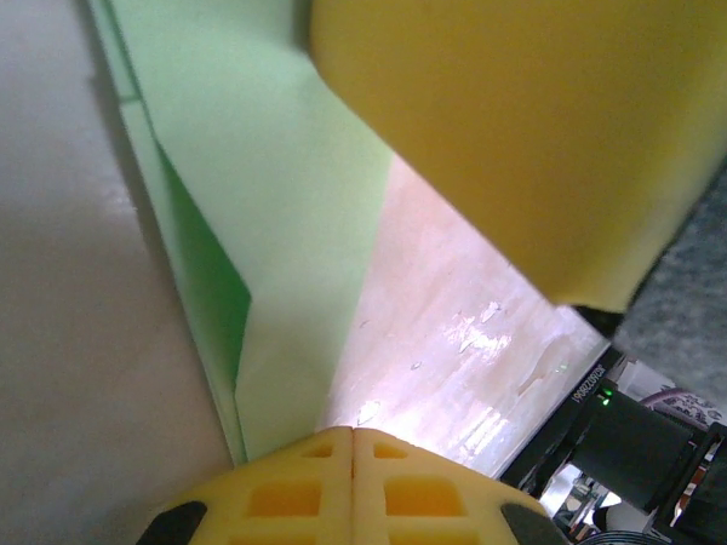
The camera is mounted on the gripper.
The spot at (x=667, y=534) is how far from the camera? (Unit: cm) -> Approximately 27.5 centimetres
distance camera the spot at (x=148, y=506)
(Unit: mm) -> Approximately 66 millimetres
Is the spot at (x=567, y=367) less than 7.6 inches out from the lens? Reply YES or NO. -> NO
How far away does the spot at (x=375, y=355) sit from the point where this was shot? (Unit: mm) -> Approximately 95 millimetres
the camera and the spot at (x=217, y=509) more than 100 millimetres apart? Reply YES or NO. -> NO
